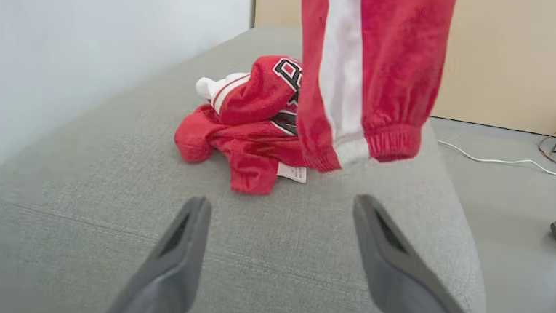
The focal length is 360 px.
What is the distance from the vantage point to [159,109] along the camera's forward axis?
1.555ft

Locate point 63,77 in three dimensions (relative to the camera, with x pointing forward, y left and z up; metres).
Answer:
(0.608, 0.369, 0.136)

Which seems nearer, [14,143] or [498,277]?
[14,143]

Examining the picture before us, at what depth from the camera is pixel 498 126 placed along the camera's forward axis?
4.907 ft

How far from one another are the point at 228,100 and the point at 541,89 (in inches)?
59.22

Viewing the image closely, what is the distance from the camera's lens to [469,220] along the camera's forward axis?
0.942 m

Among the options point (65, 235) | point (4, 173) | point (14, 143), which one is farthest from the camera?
point (14, 143)

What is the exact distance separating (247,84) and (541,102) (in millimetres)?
1506

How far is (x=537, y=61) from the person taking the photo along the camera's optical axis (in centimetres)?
134.8

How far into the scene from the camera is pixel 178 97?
509 mm

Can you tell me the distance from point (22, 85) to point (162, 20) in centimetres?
40.6

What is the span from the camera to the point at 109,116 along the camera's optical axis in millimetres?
463

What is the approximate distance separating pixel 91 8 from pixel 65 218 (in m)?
0.462

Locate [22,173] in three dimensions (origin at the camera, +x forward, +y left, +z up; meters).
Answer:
(0.369, 0.272, -0.018)

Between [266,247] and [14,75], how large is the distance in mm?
473

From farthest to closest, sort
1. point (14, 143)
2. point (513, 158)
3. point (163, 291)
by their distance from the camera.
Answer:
point (513, 158) > point (14, 143) > point (163, 291)

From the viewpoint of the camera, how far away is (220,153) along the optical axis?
394mm

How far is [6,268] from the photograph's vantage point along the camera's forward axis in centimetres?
34.3

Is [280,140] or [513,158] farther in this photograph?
[513,158]

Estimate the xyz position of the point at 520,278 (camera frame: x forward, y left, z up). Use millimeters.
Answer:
(765, -543, -272)

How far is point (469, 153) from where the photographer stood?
51.00 inches

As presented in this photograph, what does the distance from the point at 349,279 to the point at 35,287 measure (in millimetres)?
309

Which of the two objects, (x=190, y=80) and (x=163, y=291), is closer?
(x=163, y=291)
